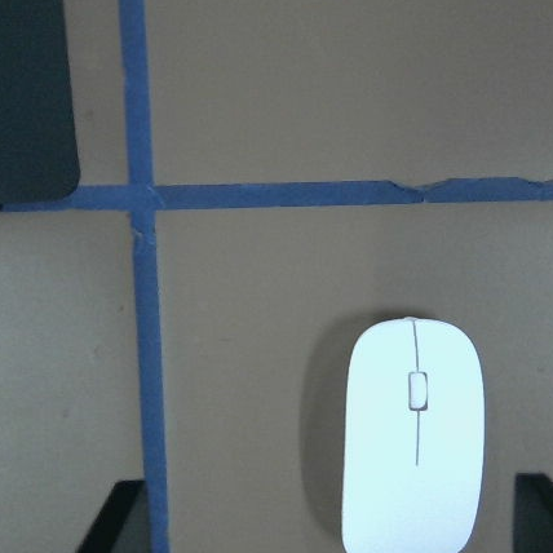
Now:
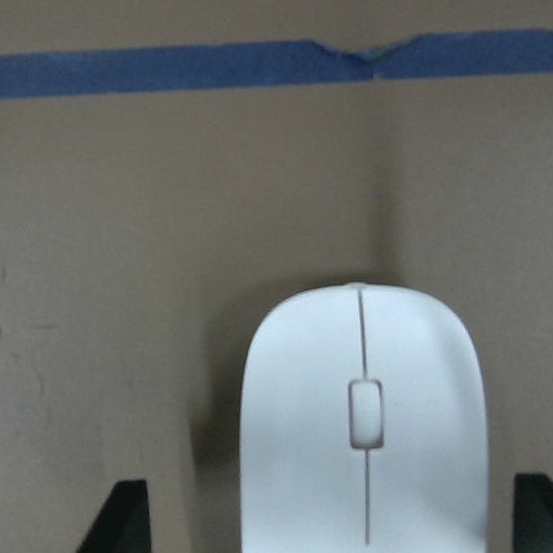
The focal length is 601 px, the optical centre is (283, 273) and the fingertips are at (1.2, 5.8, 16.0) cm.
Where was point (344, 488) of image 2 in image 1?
[404, 433]
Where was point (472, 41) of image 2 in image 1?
[478, 183]
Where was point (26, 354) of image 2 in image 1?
[211, 356]
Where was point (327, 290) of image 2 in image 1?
[395, 320]
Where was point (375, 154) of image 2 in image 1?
[422, 244]
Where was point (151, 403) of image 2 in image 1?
[283, 385]
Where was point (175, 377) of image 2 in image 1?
[298, 370]
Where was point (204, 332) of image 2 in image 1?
[318, 343]
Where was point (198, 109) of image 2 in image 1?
[324, 216]
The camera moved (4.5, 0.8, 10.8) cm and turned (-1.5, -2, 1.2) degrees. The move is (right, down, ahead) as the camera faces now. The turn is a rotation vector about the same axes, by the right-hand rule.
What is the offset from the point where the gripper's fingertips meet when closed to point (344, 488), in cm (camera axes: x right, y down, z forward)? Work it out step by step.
Match in image 1: (404, 433)
Lens distortion: small
Without the rotation = (404, 433) rotated by (1.5, 2, -1.2) degrees = (428, 415)
Parallax in x = 428 - 344 = 84 px
Pixels from centre = 428 - 283 = 145 px
Depth = (focal length * move right - pixels from centre * move ahead) / parallax = (601 * 4.5 - 145 * 10.8) / 84 = (2704.5 - 1566) / 84 = 1138.5 / 84 = 13.6 cm
Right of the camera = (x - centre x) * depth / focal length = (344 - 283) * 13.6 / 601 = 1.4 cm
Down from the camera = (y - centre y) * depth / focal length = (488 - 273) * 13.6 / 601 = 4.9 cm
From the fingertips = (right, down, depth) - fingertips = (1.4, 4.9, 13.6) - (1.2, 5.8, 16.0) = (0.2, -0.9, -2.4) cm
Between the fingers? maybe
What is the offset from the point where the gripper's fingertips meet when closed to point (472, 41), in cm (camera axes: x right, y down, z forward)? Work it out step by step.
Match in image 1: (478, 183)
Lens distortion: small
Without the rotation = (478, 183) rotated by (1.5, 2, -1.2) degrees = (500, 161)
Parallax in y = 161 - 41 = 120 px
Pixels from centre = 161 - 273 = -112 px
Depth = (focal length * move down - pixels from centre * move ahead) / parallax = (601 * 0.8 - (-112) * 10.8) / 120 = (480.8 - (-1209.6)) / 120 = 1690.4 / 120 = 14.1 cm
Right of the camera = (x - centre x) * depth / focal length = (472 - 283) * 14.1 / 601 = 4.4 cm
Down from the camera = (y - centre y) * depth / focal length = (41 - 273) * 14.1 / 601 = -5.4 cm
From the fingertips = (right, down, depth) - fingertips = (4.4, -5.4, 14.1) - (1.2, 5.8, 16.0) = (3.2, -11.2, -1.9) cm
Between the fingers? no
